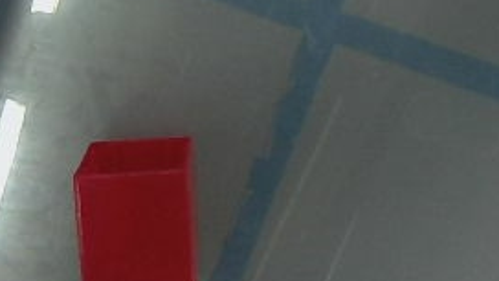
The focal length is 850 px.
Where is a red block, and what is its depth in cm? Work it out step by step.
Location: (133, 182)
Edges: (80, 250), (194, 245)
Size in the image = √((194 - 80)² + (250 - 245)²) = 114 px
Physical size ≈ 3.0 cm
Depth = focal length · physical size / size in the image = 850 · 3.0 / 114 = 22.4 cm
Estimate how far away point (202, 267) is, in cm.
26.4
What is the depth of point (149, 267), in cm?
22.4
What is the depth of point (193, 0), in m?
0.250
